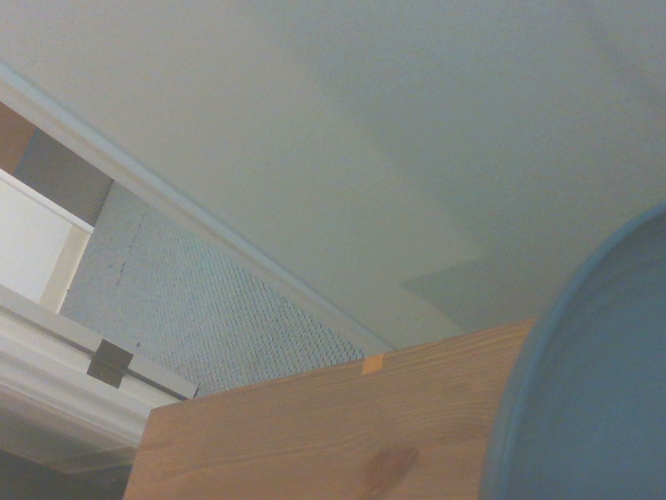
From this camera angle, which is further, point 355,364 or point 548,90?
point 548,90

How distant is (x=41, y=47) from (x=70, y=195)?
3178 mm

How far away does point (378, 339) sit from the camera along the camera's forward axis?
1172 millimetres

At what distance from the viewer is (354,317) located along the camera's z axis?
3.705 ft

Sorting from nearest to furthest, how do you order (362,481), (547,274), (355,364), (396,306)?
(362,481)
(355,364)
(547,274)
(396,306)

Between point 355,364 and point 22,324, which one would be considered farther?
point 22,324

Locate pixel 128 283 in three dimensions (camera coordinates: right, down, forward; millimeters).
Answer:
(-794, 130, 2702)

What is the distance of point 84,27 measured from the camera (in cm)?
73.4

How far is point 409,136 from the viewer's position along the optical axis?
78.7 centimetres

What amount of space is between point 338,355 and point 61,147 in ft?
10.769

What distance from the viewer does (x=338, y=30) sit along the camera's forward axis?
2.267 ft

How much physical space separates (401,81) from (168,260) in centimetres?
197.9

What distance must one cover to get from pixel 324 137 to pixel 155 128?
0.205 meters

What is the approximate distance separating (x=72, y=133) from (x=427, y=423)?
57.4 cm

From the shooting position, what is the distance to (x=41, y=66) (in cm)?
78.4

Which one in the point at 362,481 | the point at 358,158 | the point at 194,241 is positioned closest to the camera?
the point at 362,481

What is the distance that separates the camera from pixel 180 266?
249.0 centimetres

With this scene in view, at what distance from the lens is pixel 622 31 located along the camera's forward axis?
2.113 ft

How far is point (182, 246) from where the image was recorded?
256.5 cm

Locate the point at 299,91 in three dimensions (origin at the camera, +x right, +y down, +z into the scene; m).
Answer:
(-0.037, -0.173, 0.760)

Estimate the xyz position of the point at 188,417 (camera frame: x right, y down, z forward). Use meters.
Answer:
(-0.145, 0.169, 0.699)

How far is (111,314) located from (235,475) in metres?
2.176
